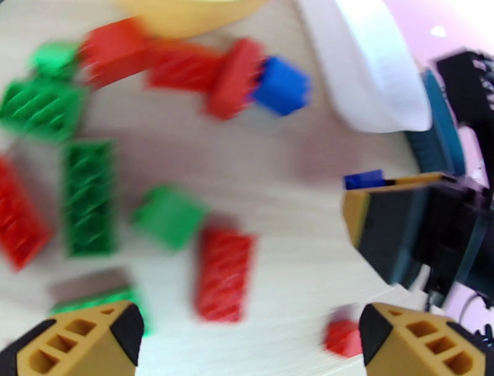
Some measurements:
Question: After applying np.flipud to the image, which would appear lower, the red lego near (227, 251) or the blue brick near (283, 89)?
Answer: the blue brick

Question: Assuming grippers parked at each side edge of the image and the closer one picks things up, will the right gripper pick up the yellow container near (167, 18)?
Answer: no

